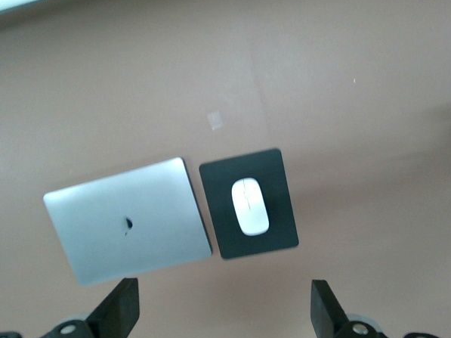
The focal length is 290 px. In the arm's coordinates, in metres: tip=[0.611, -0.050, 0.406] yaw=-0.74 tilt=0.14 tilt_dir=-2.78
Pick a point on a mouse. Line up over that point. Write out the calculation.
Mouse: at (247, 198)
Where the gripper would land: (252, 161)
Gap right in the picture ≈ -0.010 m
Gap up in the picture ≈ -0.066 m
Picture right, in the arm's axes = (cos(yaw), sin(yaw)) = (cos(-0.74), sin(-0.74)) = (0.738, -0.674)
Picture up, in the arm's axes = (-sin(yaw), cos(yaw)) = (0.674, 0.738)
Move = gap right × picture right + gap up × picture up = -0.010 × (0.738, -0.674) + (-0.066) × (0.674, 0.738) = (-0.052, -0.042) m
Target = tip + move = (0.611, -0.050) + (-0.052, -0.042) = (0.559, -0.092) m
Distance to move = √((-0.052)² + (-0.042)²) = 0.067 m
Lined up already (within 0.02 m)? 0.067 ≥ 0.02, so no
